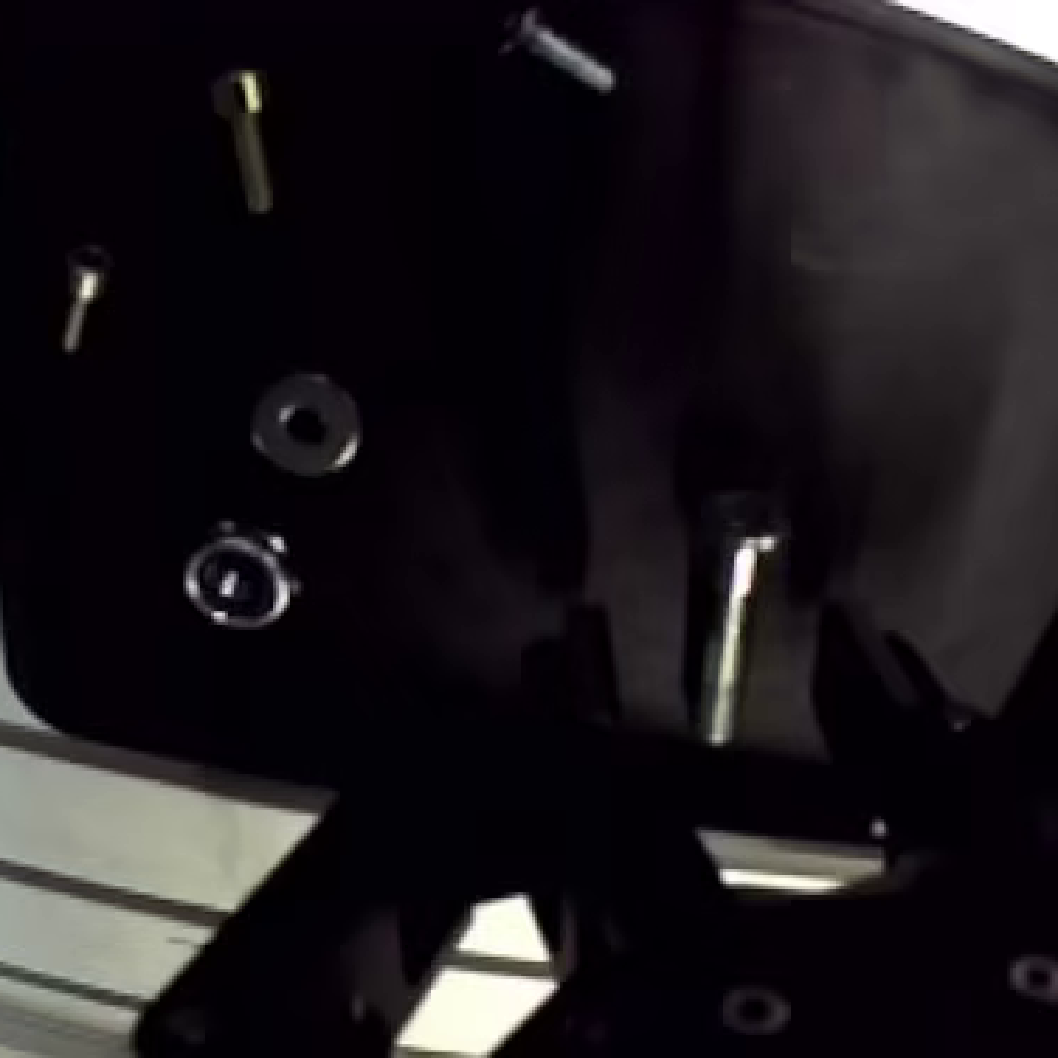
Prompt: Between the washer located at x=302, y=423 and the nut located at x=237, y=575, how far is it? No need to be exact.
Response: 1in

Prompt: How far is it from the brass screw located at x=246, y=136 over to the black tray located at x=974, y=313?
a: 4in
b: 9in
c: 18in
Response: a

